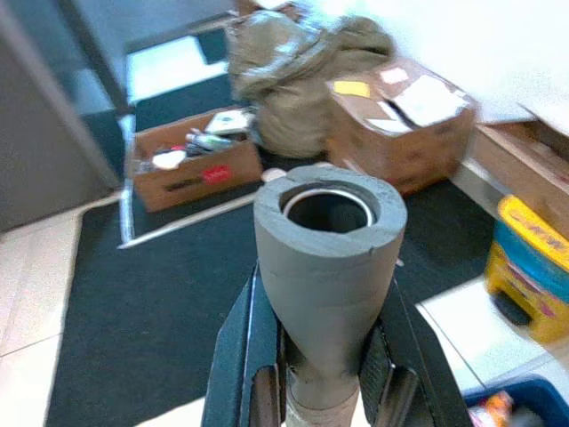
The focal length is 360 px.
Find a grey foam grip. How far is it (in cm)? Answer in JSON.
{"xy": [326, 279], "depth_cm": 6.1}
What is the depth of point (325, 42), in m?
1.129
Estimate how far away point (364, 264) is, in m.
0.060
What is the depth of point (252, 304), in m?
0.076
